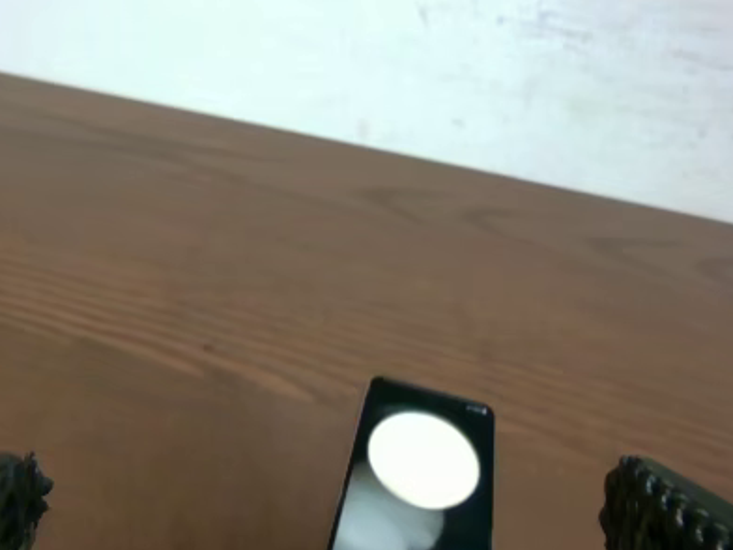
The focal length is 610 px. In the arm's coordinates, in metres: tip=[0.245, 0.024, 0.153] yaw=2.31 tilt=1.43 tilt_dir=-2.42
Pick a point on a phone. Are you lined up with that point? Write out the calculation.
Phone: at (412, 526)
Going straight down, the gripper lands: below the picture
Offset right in the picture ≈ 0.061 m
Offset up in the picture ≈ 0.099 m
Picture right, in the arm's axes = (cos(yaw), sin(yaw)) = (cos(2.31), sin(2.31)) = (-0.674, 0.739)
Picture up, in the arm's axes = (-sin(yaw), cos(yaw)) = (-0.739, -0.674)
Move = offset right * picture right + offset up * picture up = 0.061 * (-0.674, 0.739) + 0.099 * (-0.739, -0.674) = (-0.114, -0.022) m
Goal = tip + move = (0.245, 0.024) + (-0.114, -0.022) = (0.131, 0.002) m
Distance to move = sqrt((-0.114)^2 + (-0.022)^2) = 0.116 m
Lined up (within 0.02 m)? 0.116 >= 0.02, so no
